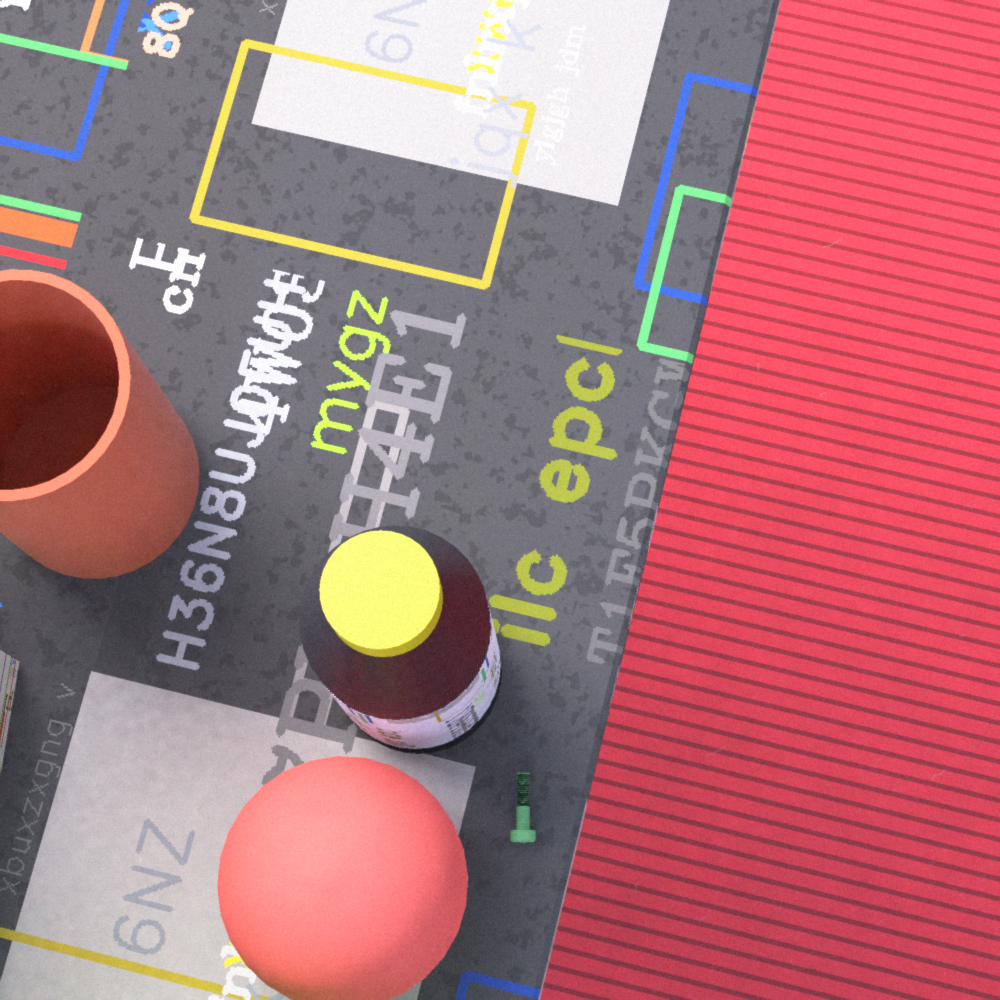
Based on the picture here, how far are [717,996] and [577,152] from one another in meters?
0.963

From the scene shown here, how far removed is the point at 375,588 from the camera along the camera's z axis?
1.807 ft

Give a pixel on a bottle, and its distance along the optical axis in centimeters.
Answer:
(403,638), 54.8 centimeters

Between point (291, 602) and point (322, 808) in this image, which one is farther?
point (291, 602)

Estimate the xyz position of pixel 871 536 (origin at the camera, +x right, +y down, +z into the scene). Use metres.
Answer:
(0.274, 0.027, 1.626)

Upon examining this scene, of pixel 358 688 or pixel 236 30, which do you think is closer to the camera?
pixel 358 688

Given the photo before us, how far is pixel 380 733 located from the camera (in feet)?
2.101

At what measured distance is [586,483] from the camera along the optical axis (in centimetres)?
69.8

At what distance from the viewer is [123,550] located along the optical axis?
2.204ft

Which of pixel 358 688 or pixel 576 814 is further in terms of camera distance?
pixel 576 814

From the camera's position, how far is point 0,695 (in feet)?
2.212

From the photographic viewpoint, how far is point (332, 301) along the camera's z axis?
71.5 cm

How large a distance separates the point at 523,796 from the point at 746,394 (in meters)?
1.013

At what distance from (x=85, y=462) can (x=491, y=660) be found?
12.6cm

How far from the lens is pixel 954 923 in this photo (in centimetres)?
156.2

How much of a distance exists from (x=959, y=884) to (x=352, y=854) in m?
1.046

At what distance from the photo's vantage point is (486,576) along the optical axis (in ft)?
2.273

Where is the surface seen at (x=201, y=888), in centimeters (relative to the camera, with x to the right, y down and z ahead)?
(-9.1, 11.9, 67.4)
